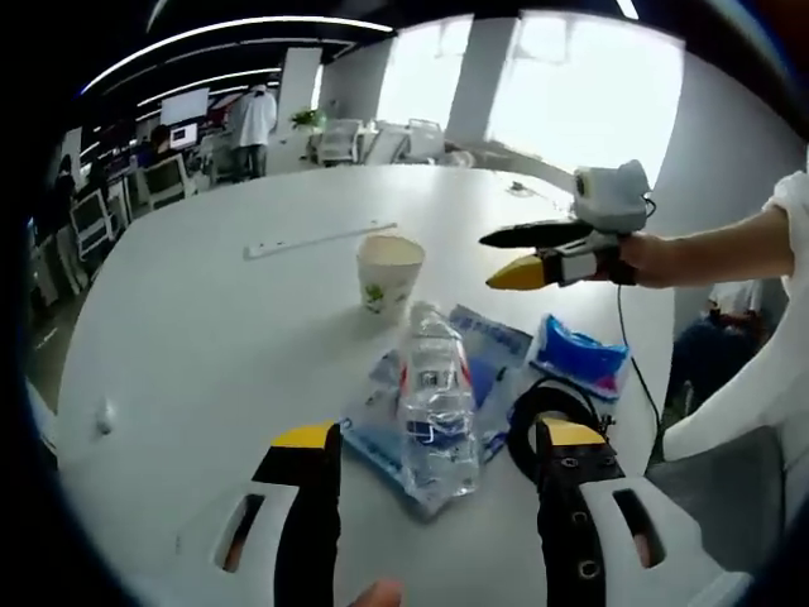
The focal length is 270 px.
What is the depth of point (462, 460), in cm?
16.3
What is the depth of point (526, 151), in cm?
213.1
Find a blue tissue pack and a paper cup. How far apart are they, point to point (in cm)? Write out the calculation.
Blue tissue pack: pixel (569, 354), depth ~ 28.9 cm
Paper cup: pixel (381, 281), depth ~ 26.4 cm
Offset in the image plane ~ 23.1 cm
Depth offset = 28.9 - 26.4 = 2.5 cm
Distance = sqrt(offset in the image plane**2 + depth offset**2) = sqrt(23.1**2 + 2.5**2) = 23.2 cm
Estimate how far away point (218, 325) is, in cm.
24.6
